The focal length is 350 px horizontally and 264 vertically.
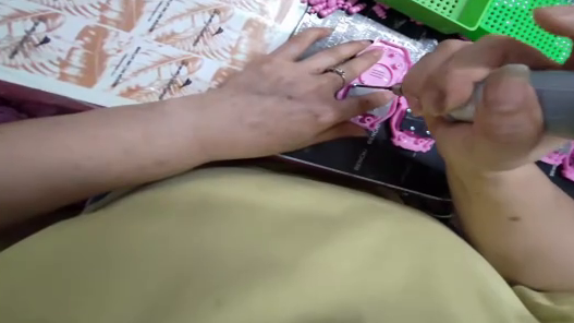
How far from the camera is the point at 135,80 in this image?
23.2 centimetres

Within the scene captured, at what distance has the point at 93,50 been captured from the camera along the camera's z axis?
220 millimetres

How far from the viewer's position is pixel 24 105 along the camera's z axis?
0.230 m

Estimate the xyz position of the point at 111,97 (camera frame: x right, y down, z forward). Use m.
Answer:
(-0.114, -0.056, 0.233)

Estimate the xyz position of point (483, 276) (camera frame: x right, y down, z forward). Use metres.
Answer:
(0.111, 0.081, 0.218)

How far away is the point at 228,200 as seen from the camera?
21.9 centimetres

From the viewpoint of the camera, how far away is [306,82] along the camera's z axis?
205 millimetres

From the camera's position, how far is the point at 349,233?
218mm

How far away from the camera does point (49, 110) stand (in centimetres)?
23.5

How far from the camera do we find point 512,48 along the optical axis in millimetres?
119

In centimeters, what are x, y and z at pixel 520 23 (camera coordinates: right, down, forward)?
(21.5, -16.1, 26.5)

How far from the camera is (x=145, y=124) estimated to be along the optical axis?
0.656 ft
